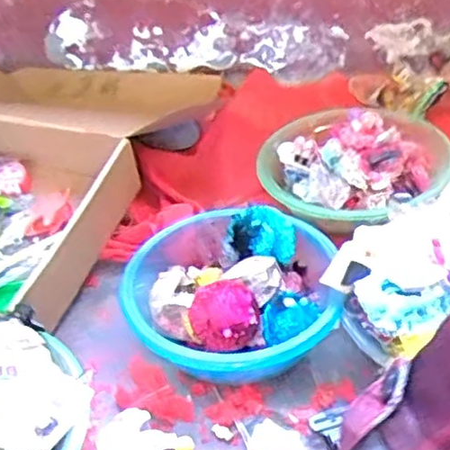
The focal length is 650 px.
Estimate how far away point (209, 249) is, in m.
0.64
